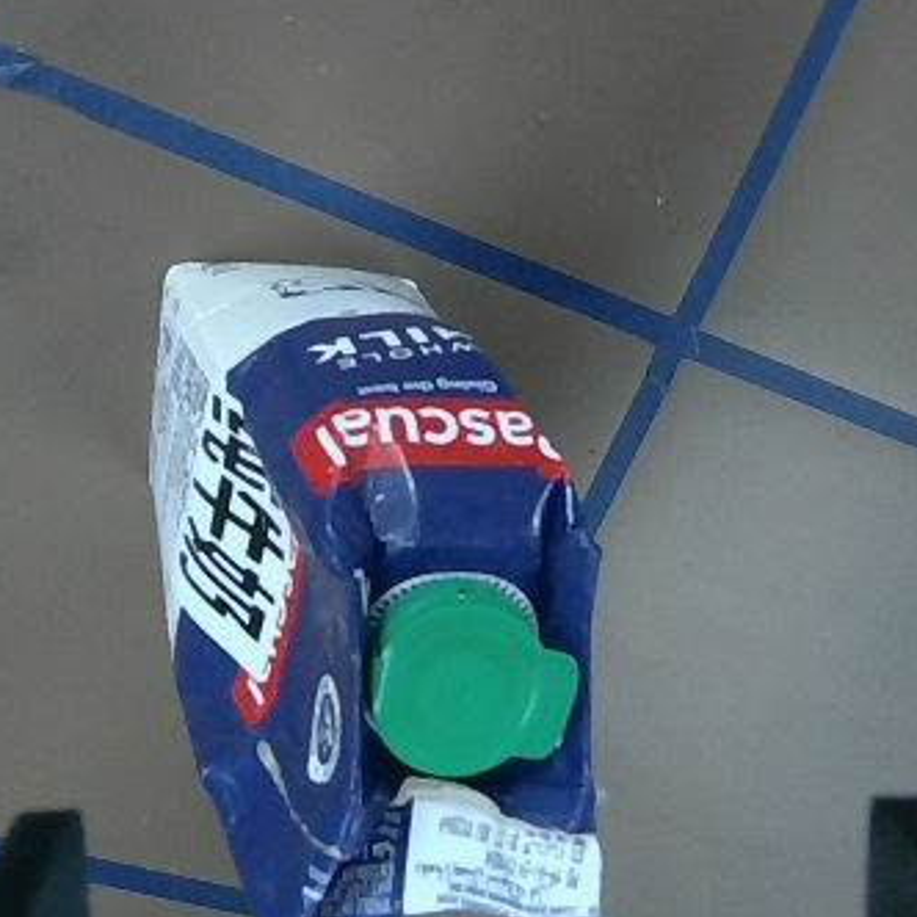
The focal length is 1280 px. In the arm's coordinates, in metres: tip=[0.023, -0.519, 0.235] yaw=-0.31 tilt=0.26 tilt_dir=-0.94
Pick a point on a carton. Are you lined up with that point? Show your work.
Carton: at (385, 633)
Going straight down, the gripper lands at: (382, 649)
Error right in the picture ≈ 0.002 m
Error up in the picture ≈ 0.002 m
Picture right, in the arm's axes = (cos(yaw), sin(yaw)) = (cos(-0.31), sin(-0.31)) = (0.952, -0.305)
Picture up, in the arm's axes = (-sin(yaw), cos(yaw)) = (0.305, 0.952)
Move = error right × picture right + error up × picture up = 0.002 × (0.952, -0.305) + 0.002 × (0.305, 0.952) = (0.003, 0.001) m
Goal = tip + move = (0.023, -0.519) + (0.003, 0.001) = (0.026, -0.518) m
Length of the move = √(0.003² + 0.001²) = 0.003 m
Lined up (within 0.02 m)? 0.003 < 0.02, so yes
